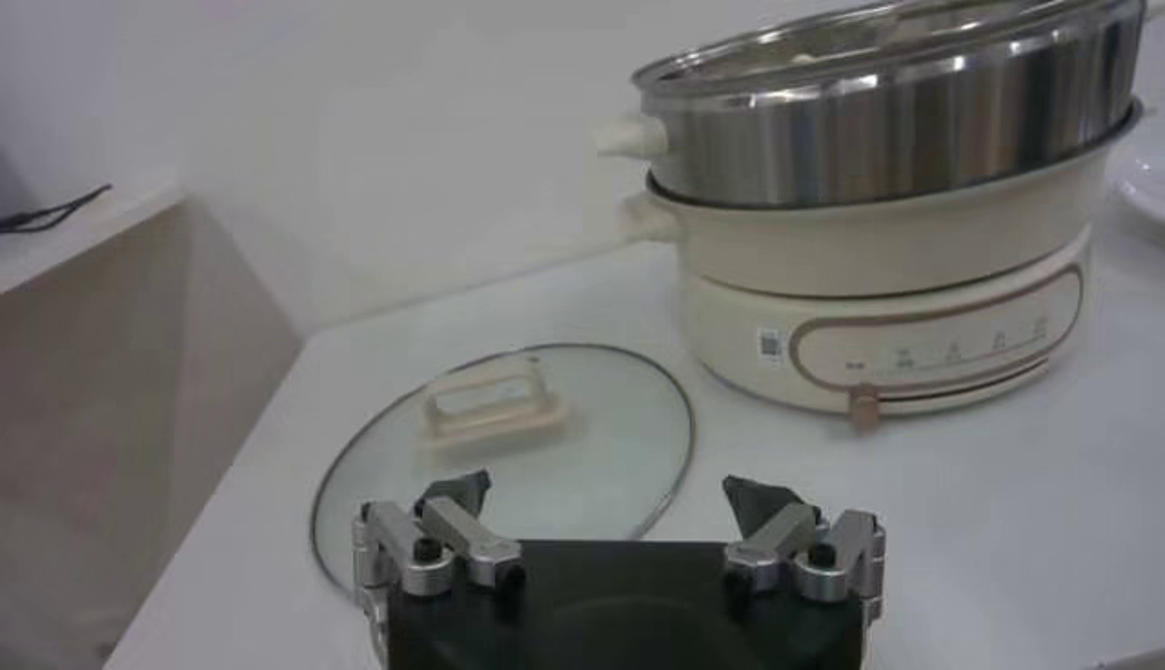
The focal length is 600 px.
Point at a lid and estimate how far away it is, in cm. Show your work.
Pixel: (568, 417)
Edge pixels: (317, 491), (693, 422)
Apparent span = sqrt((693 - 317)**2 + (491 - 422)**2) = 382 px
True span ~ 28.7 cm
Depth = focal length * true span / apparent span = 600 * 28.7 / 382 = 45.1 cm
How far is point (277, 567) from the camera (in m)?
0.396
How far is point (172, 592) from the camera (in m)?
0.399
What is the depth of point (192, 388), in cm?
77.4
